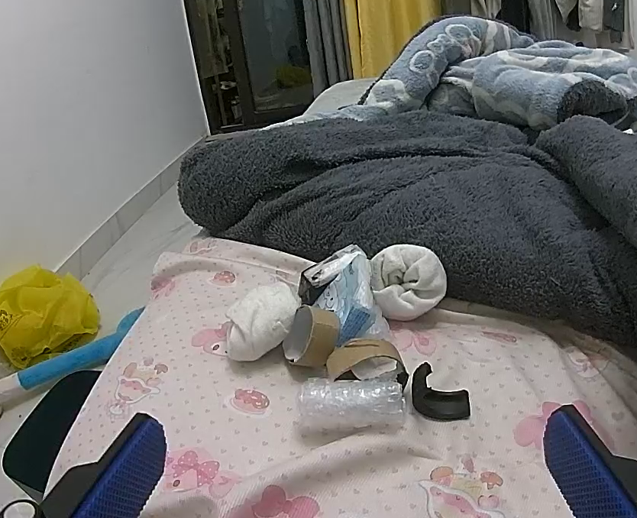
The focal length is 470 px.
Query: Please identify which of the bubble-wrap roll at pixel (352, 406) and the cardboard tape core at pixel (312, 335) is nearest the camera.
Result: The bubble-wrap roll.
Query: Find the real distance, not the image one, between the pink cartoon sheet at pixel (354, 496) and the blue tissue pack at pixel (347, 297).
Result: Approx. 14.5 cm.
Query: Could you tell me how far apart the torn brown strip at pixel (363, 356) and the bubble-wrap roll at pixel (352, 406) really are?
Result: Approx. 3.8 cm.
